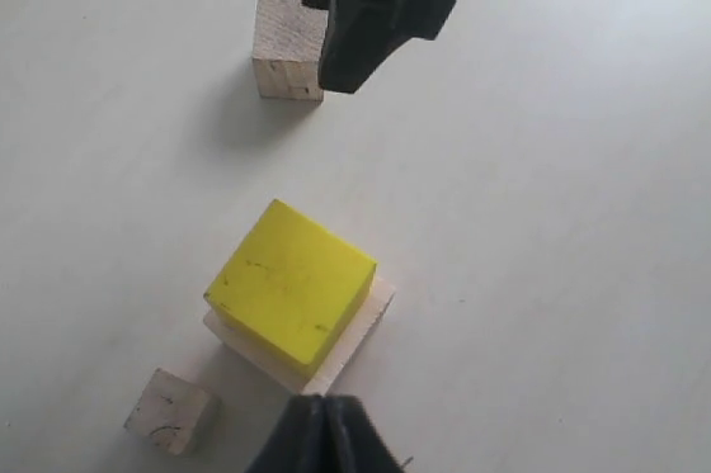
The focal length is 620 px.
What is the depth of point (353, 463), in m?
0.09
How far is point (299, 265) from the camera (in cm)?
29.1
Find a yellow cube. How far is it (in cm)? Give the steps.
Location: (292, 284)
Opposite edges: (255, 339), (328, 231)
Apparent size = sqrt((328 - 255)^2 + (339 - 231)^2) = 130 px
Physical size: about 6.1 cm
Depth = focal length * physical size / apparent size = 620 * 6.1 / 130 = 29.1 cm
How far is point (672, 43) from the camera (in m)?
0.48
